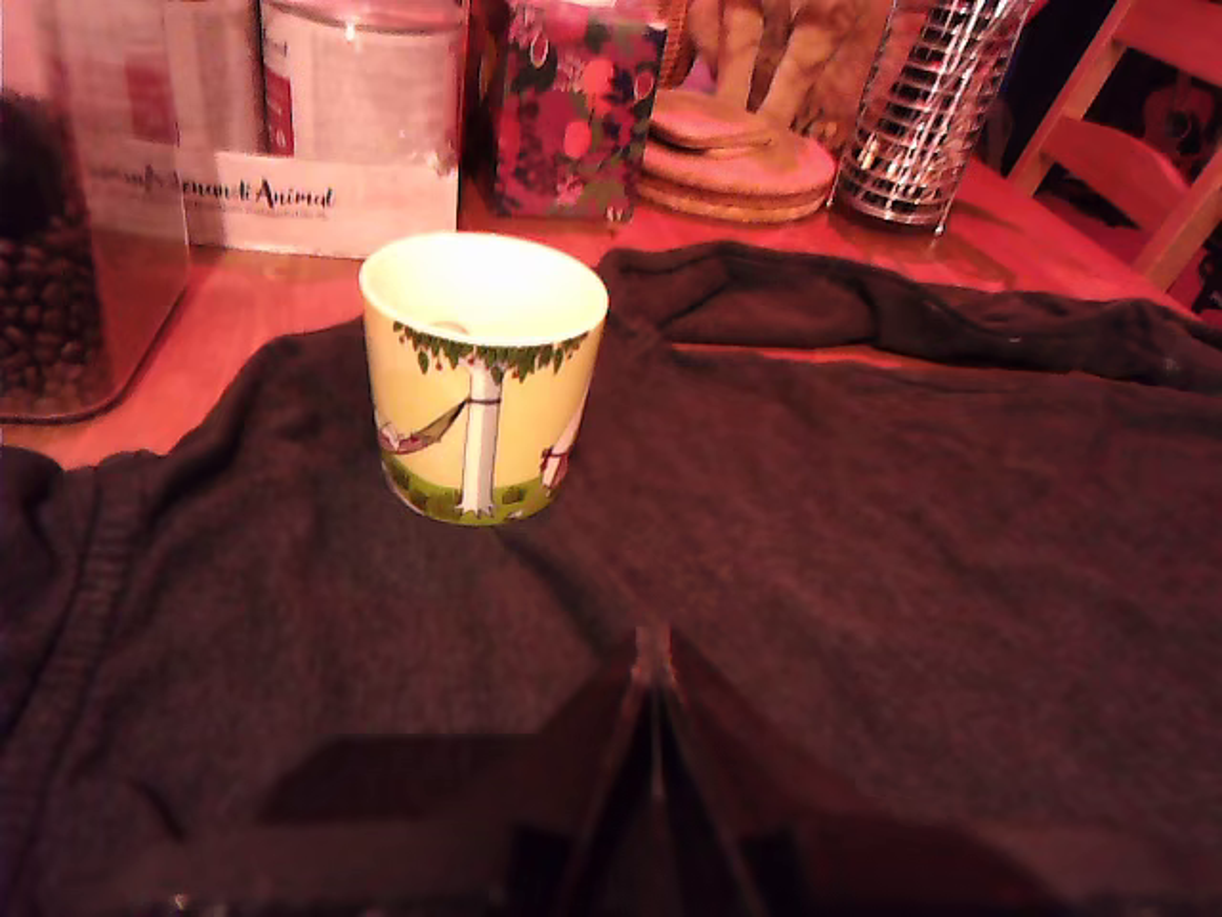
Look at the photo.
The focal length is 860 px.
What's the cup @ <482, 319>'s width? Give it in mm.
The breadth of the cup @ <482, 319> is about 73 mm.
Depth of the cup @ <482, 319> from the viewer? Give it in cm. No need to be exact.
The distance between the lens and the cup @ <482, 319> is 33 cm.
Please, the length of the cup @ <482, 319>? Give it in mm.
In the real world, the longest dimension of the cup @ <482, 319> is about 108 mm.
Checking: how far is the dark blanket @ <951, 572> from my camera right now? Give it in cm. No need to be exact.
The camera sees the dark blanket @ <951, 572> at a depth of 33 cm.
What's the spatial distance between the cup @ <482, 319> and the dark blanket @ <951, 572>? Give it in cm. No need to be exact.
distance from the cup @ <482, 319> to the dark blanket @ <951, 572> is roughly 20 cm
